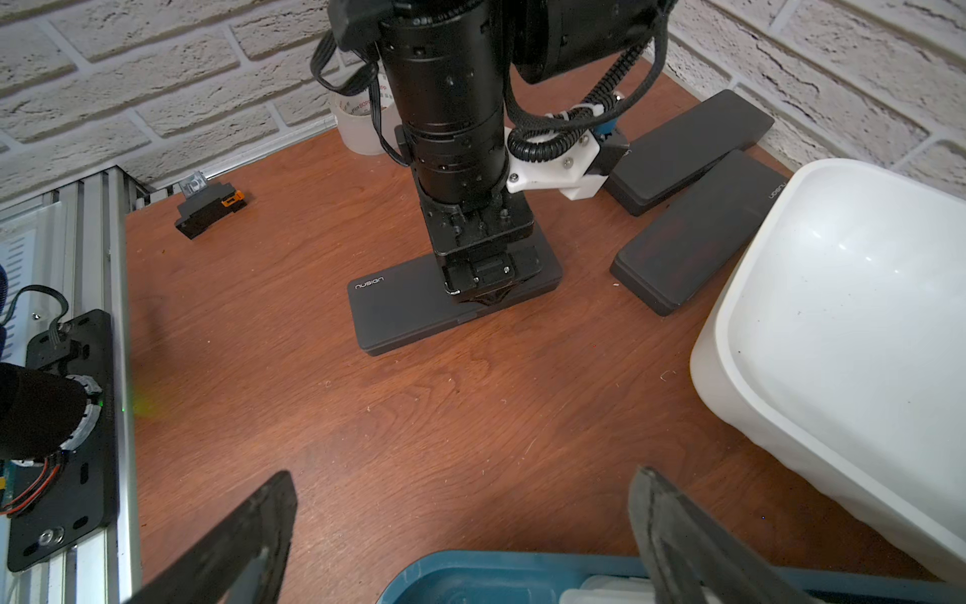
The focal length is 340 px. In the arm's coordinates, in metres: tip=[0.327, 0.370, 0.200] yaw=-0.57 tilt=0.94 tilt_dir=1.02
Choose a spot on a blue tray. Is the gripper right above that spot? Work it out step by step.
Blue tray: pixel (498, 567)
Going straight down, the gripper lands at: (475, 487)
Offset right in the picture ≈ 0.013 m
Offset up in the picture ≈ -0.035 m
Picture right, in the arm's axes = (cos(yaw), sin(yaw)) = (cos(-0.57), sin(-0.57)) = (0.842, -0.540)
Picture up, in the arm's axes = (-sin(yaw), cos(yaw)) = (0.540, 0.842)
Move = offset right · picture right + offset up · picture up = 0.013 · (0.842, -0.540) + (-0.035) · (0.540, 0.842) = (-0.008, -0.036) m
New position = tip + move = (0.327, 0.370) + (-0.008, -0.036) = (0.319, 0.334) m
Distance to move = √((-0.008)² + (-0.036)²) = 0.037 m
Lined up (within 0.02 m)? 0.037 ≥ 0.02, so no
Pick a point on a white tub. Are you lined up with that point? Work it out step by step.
White tub: pixel (830, 353)
Going straight down, the gripper lands at: (475, 487)
Offset right in the picture ≈ 0.299 m
Offset up in the picture ≈ 0.094 m
Picture right, in the arm's axes = (cos(yaw), sin(yaw)) = (cos(-0.57), sin(-0.57)) = (0.842, -0.540)
Picture up, in the arm's axes = (-sin(yaw), cos(yaw)) = (0.540, 0.842)
Move = offset right · picture right + offset up · picture up = 0.299 · (0.842, -0.540) + 0.094 · (0.540, 0.842) = (0.303, -0.082) m
New position = tip + move = (0.327, 0.370) + (0.303, -0.082) = (0.630, 0.288) m
Distance to move = √(0.303² + (-0.082)²) = 0.314 m
Lined up (within 0.02 m)? 0.314 ≥ 0.02, so no
